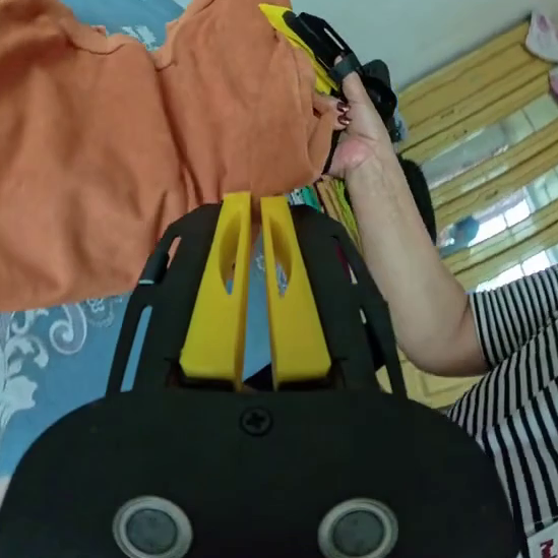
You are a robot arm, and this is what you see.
Relative to the camera, is the surface at <406, 83> nearer than the surface at <427, 384>? Write 1 for yes and 0 for no.
1
I need to know which of the surface at <426, 3> and the surface at <437, 97> is farther from the camera.
surface at <437, 97>
Can you tell how far the surface at <503, 256> is from the camera in m?
1.38
